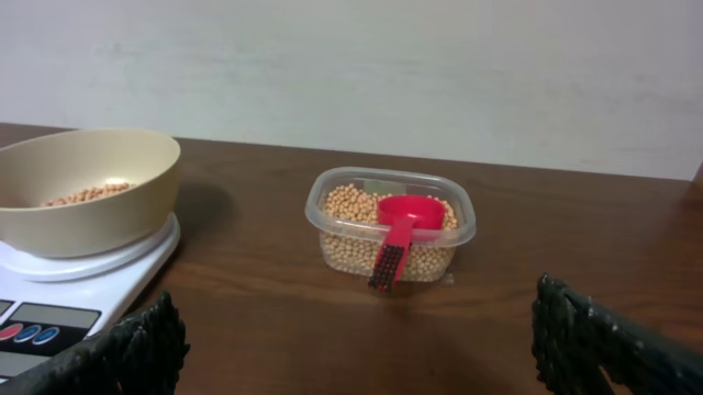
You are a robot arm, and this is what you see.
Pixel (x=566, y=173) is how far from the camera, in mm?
I'd estimate 596 millimetres.
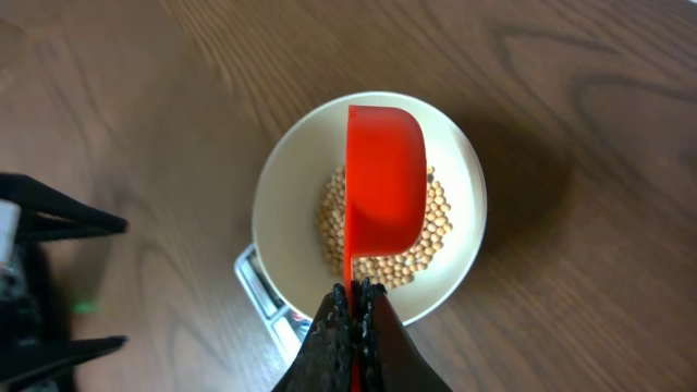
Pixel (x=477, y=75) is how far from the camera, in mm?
I'd estimate 340 millimetres.
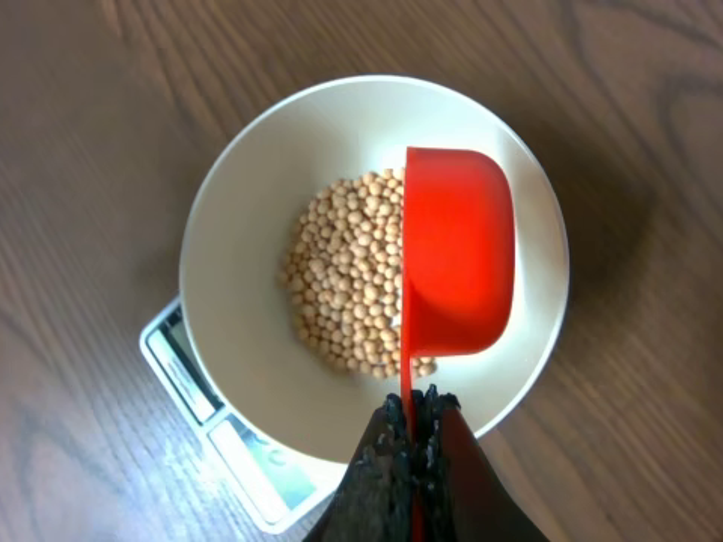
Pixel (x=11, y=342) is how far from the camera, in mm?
I'd estimate 364 millimetres.
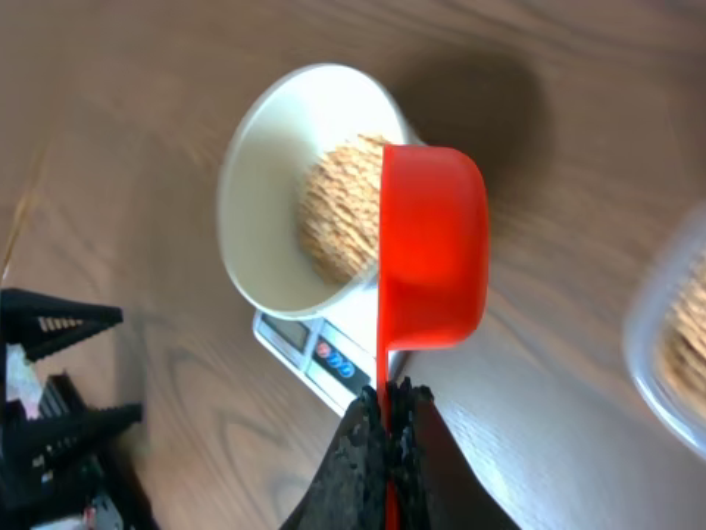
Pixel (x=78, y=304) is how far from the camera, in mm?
I'd estimate 374 millimetres.
